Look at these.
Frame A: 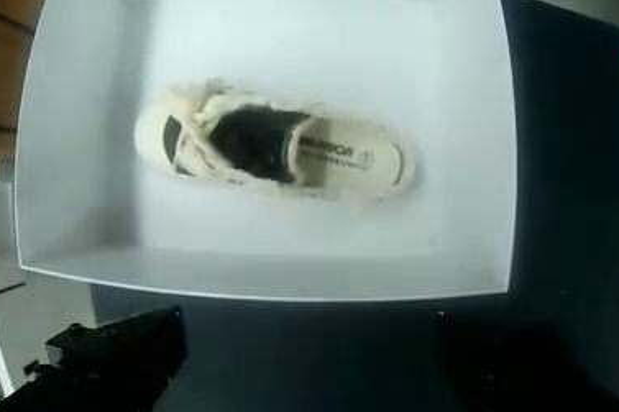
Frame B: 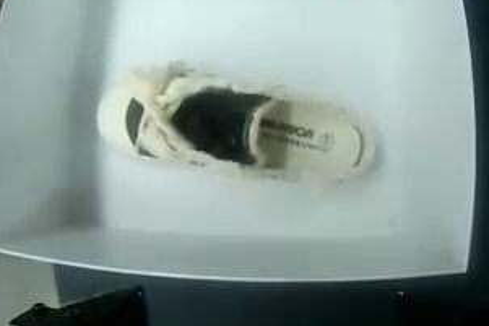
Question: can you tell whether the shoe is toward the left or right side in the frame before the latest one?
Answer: left

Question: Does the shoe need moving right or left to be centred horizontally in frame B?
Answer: right

